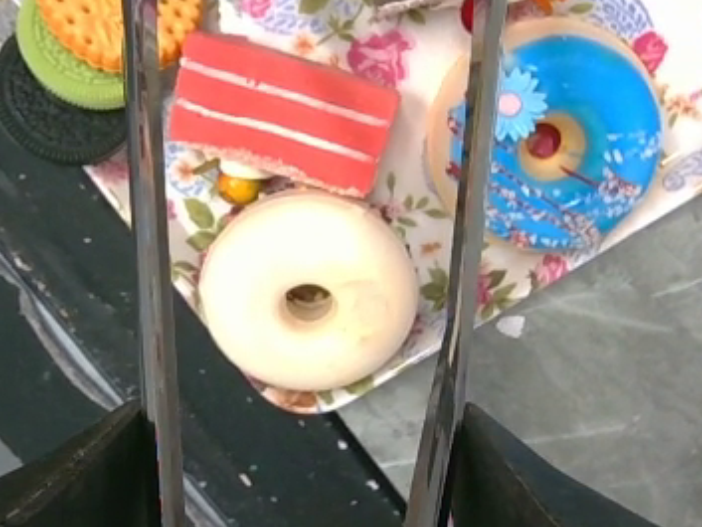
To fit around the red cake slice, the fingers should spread 34 mm.
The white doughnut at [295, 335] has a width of 67 mm.
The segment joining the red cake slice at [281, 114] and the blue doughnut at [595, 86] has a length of 90 mm.
